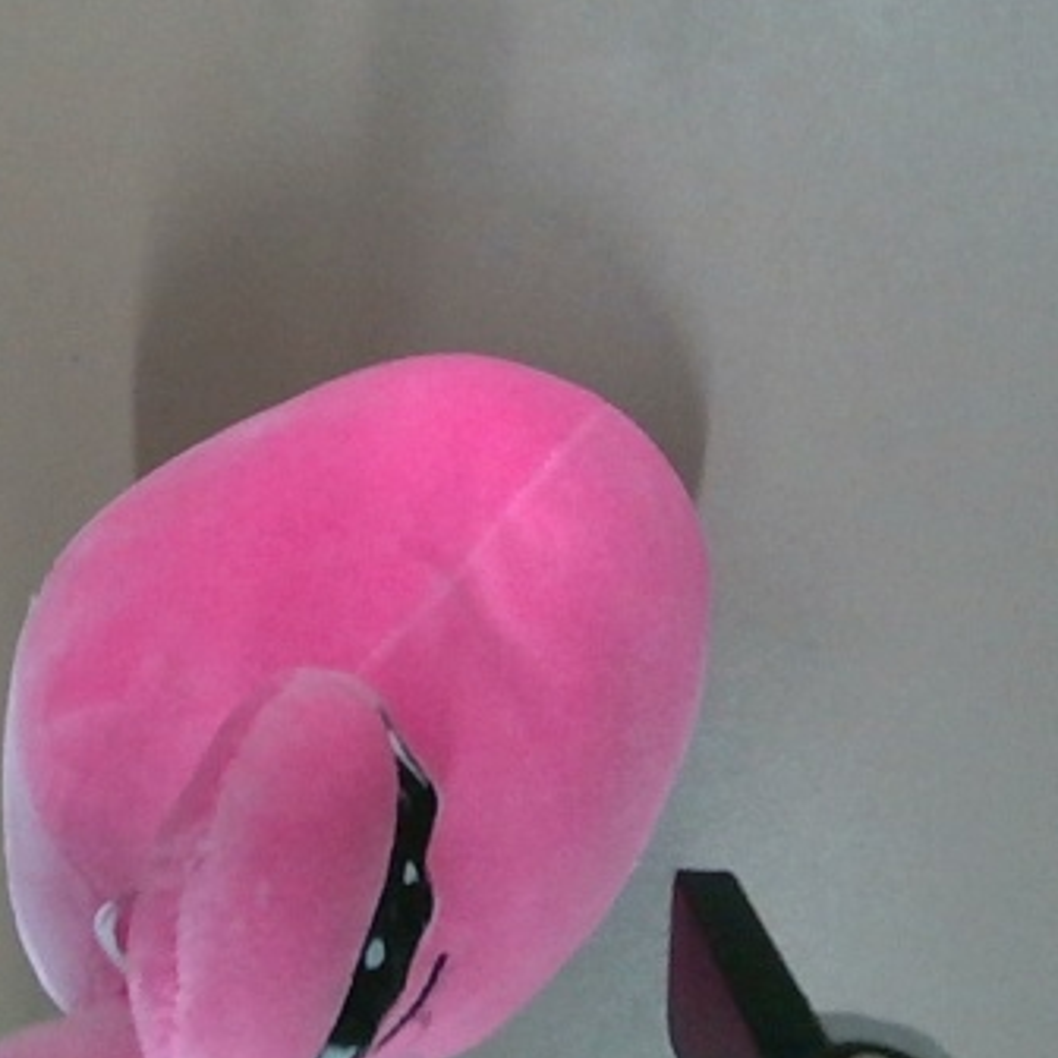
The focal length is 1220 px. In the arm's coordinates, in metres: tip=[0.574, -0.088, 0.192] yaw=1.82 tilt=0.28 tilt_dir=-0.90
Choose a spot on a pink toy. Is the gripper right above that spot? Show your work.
Pink toy: at (357, 688)
Going straight down, the gripper lands at: (313, 943)
Offset right in the image ≈ 0.003 m
Offset up in the image ≈ 0.030 m
Image right, in the arm's axes = (cos(yaw), sin(yaw)) = (cos(1.82), sin(1.82)) = (-0.247, 0.969)
Image up, in the arm's axes = (-sin(yaw), cos(yaw)) = (-0.969, -0.247)
Move = offset right × image right + offset up × image up = 0.003 × (-0.247, 0.969) + 0.030 × (-0.969, -0.247) = (-0.030, -0.005) m
Target = tip + move = (0.574, -0.088) + (-0.030, -0.005) = (0.544, -0.093) m
Distance to move = √((-0.030)² + (-0.005)²) = 0.030 m
Lined up (within 0.02 m)? 0.030 ≥ 0.02, so no
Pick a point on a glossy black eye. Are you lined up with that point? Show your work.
Glossy black eye: at (404, 908)
Going straight down, the gripper lands at: (313, 943)
Offset right in the image ≈ 0.009 m
Offset up in the image ≈ -0.002 m
Image right, in the arm's axes = (cos(yaw), sin(yaw)) = (cos(1.82), sin(1.82)) = (-0.247, 0.969)
Image up, in the arm's axes = (-sin(yaw), cos(yaw)) = (-0.969, -0.247)
Move = offset right × image right + offset up × image up = 0.009 × (-0.247, 0.969) + (-0.002) × (-0.969, -0.247) = (0.000, 0.009) m
Target = tip + move = (0.574, -0.088) + (0.000, 0.009) = (0.574, -0.079) m
Distance to move = √(0.000² + 0.009²) = 0.009 m
Lined up (within 0.02 m)? 0.009 < 0.02, so yes
